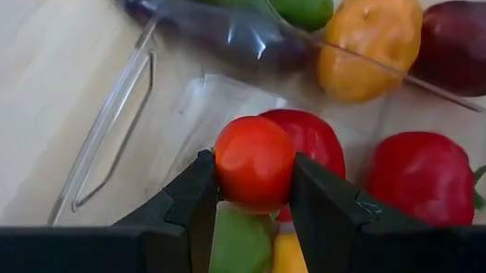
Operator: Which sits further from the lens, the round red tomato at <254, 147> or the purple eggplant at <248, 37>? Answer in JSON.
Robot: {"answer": "purple eggplant"}
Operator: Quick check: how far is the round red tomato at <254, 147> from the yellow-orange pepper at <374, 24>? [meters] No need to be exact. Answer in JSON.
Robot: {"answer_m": 0.15}
